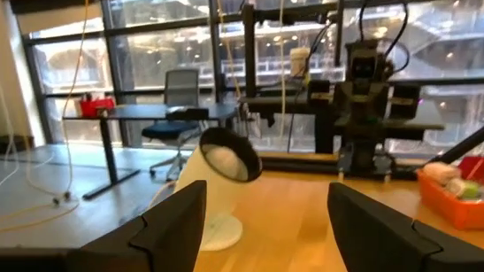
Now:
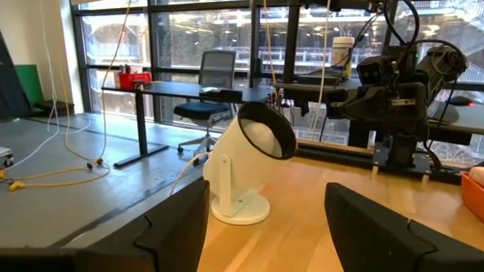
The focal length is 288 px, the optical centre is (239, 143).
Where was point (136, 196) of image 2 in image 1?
[110, 226]
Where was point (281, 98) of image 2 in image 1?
[247, 113]
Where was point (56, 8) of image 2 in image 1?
[4, 39]
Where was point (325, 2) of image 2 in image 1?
[277, 16]
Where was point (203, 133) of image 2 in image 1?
[174, 152]
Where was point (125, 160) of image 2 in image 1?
[94, 190]
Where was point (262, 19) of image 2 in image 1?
[221, 34]
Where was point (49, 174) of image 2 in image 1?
[11, 216]
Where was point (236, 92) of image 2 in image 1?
[203, 110]
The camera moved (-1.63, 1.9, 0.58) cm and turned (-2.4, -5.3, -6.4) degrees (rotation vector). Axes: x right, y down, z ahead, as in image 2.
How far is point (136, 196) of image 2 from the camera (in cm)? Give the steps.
Match in image 1: (110, 226)
Lens distortion: small
Without the rotation = (110, 226) rotated by (2.4, 5.3, 6.4) degrees = (135, 198)
Disparity in y = 198 - 196 = 2 px, too small to triangulate
Depth by eye ≈ 228.6 cm
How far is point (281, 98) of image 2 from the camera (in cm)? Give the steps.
Match in image 1: (247, 113)
Lens distortion: small
Without the rotation = (247, 113) rotated by (2.4, 5.3, 6.4) degrees = (278, 103)
Disparity in y = 103 - 98 = 5 px, too small to triangulate
Depth by eye ≈ 130.4 cm
